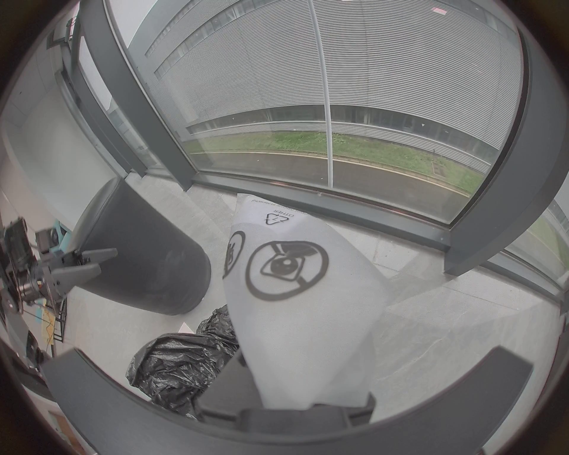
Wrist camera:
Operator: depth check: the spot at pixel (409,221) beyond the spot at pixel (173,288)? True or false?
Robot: true
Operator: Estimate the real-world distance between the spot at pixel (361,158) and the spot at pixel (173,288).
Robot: 26.4 in
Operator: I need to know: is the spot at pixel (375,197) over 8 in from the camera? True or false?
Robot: true
